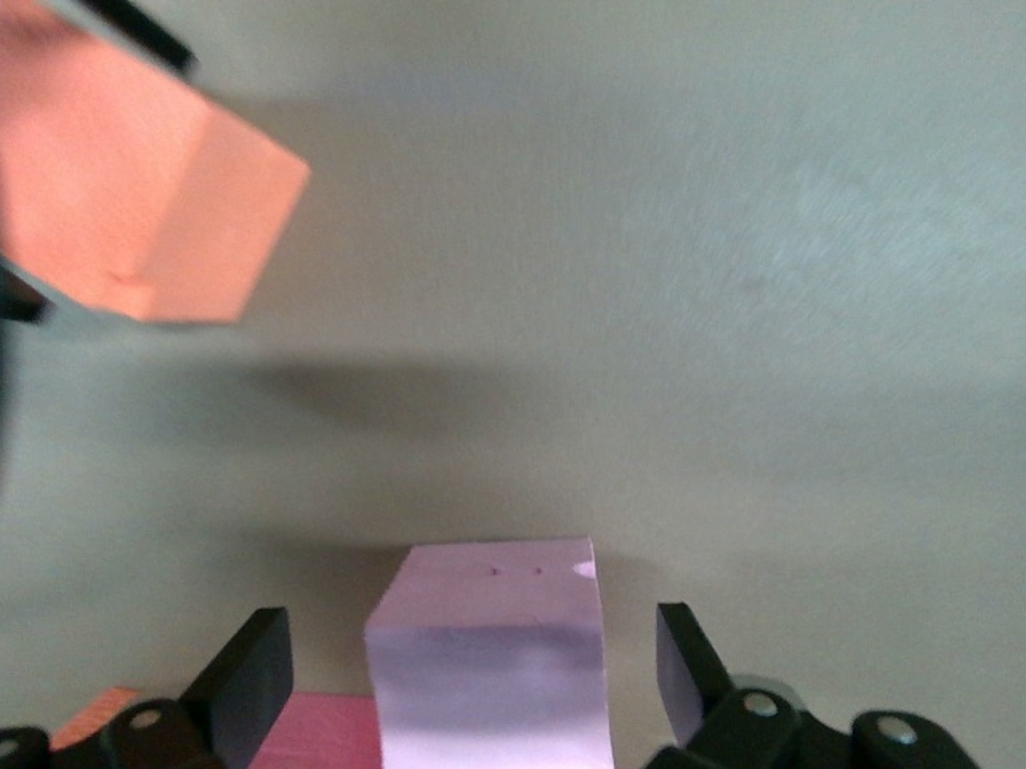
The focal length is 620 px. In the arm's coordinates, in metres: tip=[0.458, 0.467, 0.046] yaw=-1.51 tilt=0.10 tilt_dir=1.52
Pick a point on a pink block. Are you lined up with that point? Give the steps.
Pink block: pixel (488, 657)
Where the gripper would land: (475, 612)
Gap right in the picture ≈ 0.006 m
Gap up in the picture ≈ -0.004 m
Picture right, in the arm's axes = (cos(yaw), sin(yaw)) = (cos(-1.51), sin(-1.51)) = (0.061, -0.998)
Picture up, in the arm's axes = (-sin(yaw), cos(yaw)) = (0.998, 0.061)
Move = gap right · picture right + gap up · picture up = 0.006 · (0.061, -0.998) + (-0.004) · (0.998, 0.061) = (-0.004, -0.006) m
New position = tip + move = (0.458, 0.467) + (-0.004, -0.006) = (0.454, 0.461) m
Length of the move = √((-0.004)² + (-0.006)²) = 0.007 m
Lined up (within 0.02 m)? 0.007 < 0.02, so yes
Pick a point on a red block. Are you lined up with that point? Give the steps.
Red block: pixel (331, 729)
Where the gripper would land: (475, 612)
Gap right in the picture ≈ -0.056 m
Gap up in the picture ≈ -0.059 m
Picture right, in the arm's axes = (cos(yaw), sin(yaw)) = (cos(-1.51), sin(-1.51)) = (0.061, -0.998)
Picture up, in the arm's axes = (-sin(yaw), cos(yaw)) = (0.998, 0.061)
Move = gap right · picture right + gap up · picture up = -0.056 · (0.061, -0.998) + (-0.059) · (0.998, 0.061) = (-0.062, 0.052) m
New position = tip + move = (0.458, 0.467) + (-0.062, 0.052) = (0.396, 0.519) m
Length of the move = √((-0.062)² + 0.052²) = 0.081 m
Lined up (within 0.02 m)? 0.081 ≥ 0.02, so no
